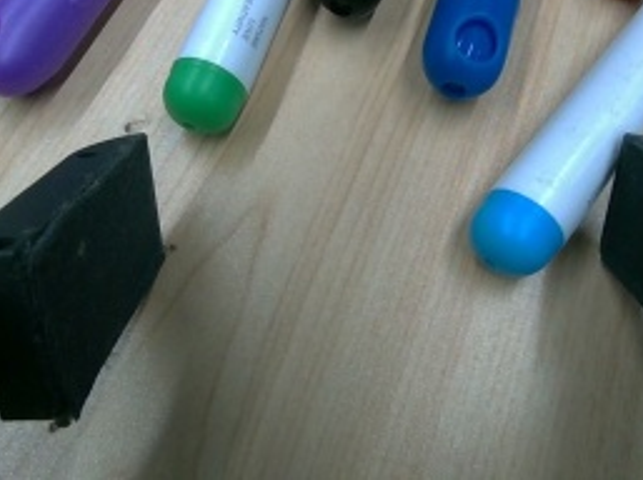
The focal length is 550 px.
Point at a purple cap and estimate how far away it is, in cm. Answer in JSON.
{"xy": [38, 18], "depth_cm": 10.4}
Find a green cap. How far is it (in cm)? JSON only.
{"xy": [203, 93], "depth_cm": 9.9}
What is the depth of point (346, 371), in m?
0.092
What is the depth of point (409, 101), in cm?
11.4
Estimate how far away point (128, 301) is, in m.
0.078
